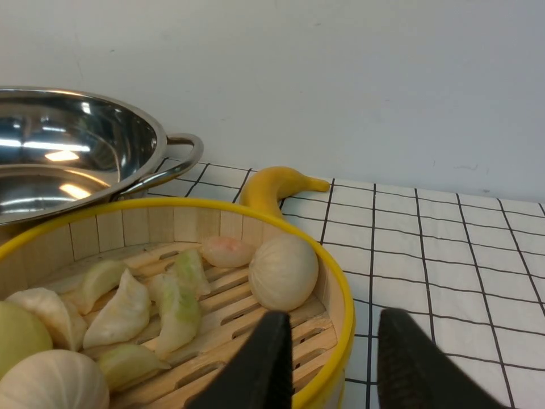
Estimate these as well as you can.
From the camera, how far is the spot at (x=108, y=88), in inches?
Maybe 23.2 inches.
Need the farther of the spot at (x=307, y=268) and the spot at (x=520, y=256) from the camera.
Looks like the spot at (x=520, y=256).
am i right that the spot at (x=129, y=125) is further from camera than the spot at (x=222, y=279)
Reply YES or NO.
YES.
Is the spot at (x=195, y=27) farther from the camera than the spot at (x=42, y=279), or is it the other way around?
The farther one is the spot at (x=195, y=27).
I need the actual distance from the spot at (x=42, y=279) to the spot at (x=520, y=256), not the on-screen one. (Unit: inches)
About 16.0 inches apart.
